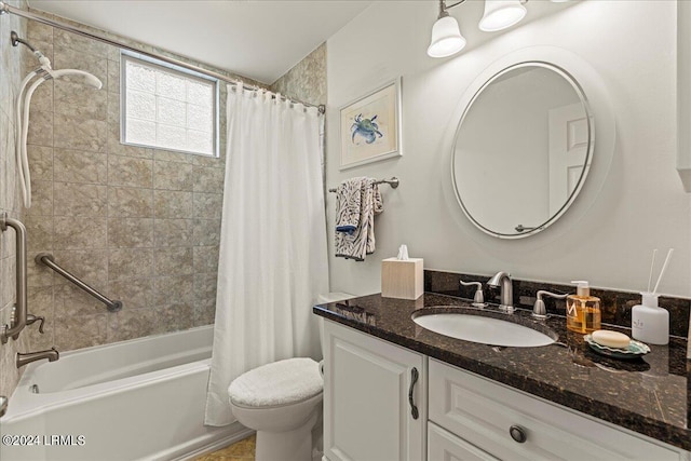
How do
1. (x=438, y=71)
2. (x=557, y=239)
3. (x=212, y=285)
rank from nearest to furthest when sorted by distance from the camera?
1. (x=557, y=239)
2. (x=438, y=71)
3. (x=212, y=285)

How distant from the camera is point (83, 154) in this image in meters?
1.96

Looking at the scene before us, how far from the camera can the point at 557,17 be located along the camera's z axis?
1043 mm

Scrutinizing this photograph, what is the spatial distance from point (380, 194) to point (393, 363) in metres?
0.98

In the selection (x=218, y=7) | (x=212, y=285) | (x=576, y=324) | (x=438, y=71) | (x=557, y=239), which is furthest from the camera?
(x=212, y=285)

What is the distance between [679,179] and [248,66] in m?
2.63

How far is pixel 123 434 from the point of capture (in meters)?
1.43

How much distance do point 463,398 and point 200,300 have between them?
7.35 feet

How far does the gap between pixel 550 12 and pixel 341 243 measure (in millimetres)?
1323

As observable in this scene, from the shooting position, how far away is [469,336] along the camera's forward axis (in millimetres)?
1099

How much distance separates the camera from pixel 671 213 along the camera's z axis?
828mm

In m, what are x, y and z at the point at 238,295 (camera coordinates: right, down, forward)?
(-0.61, 0.37, 1.73)

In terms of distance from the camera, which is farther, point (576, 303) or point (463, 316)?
point (463, 316)

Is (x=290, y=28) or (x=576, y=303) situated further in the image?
(x=290, y=28)

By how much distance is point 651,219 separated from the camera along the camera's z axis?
0.86 meters

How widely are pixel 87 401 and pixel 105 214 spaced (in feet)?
3.93

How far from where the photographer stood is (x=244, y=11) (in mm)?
1818

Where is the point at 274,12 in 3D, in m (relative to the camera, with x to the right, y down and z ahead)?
(-0.42, -1.31, 1.83)

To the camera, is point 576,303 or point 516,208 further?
point 516,208

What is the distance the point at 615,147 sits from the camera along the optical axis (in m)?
0.92

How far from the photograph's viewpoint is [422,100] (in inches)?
58.0

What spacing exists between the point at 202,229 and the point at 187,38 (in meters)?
1.36

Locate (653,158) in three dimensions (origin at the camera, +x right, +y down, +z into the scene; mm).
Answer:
(867, -203, 858)
